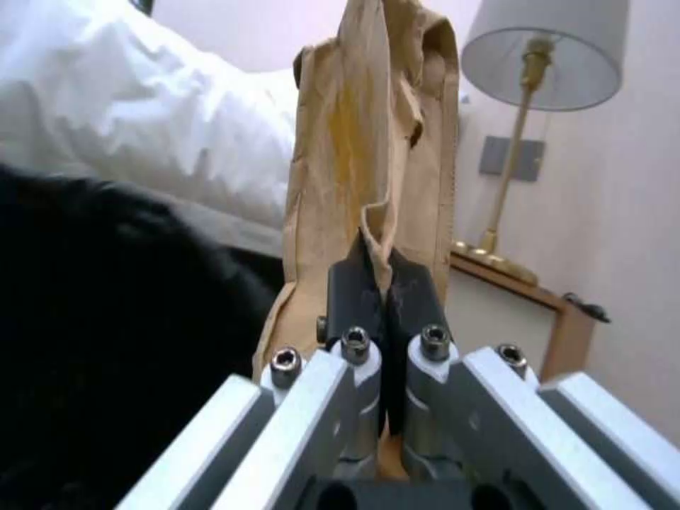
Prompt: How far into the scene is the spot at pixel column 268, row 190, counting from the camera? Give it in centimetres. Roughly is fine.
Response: Approx. 63 centimeters

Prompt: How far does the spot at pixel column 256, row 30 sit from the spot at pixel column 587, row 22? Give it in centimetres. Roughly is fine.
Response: Approx. 128 centimeters

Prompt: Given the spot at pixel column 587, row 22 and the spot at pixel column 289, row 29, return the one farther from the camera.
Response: The spot at pixel column 289, row 29

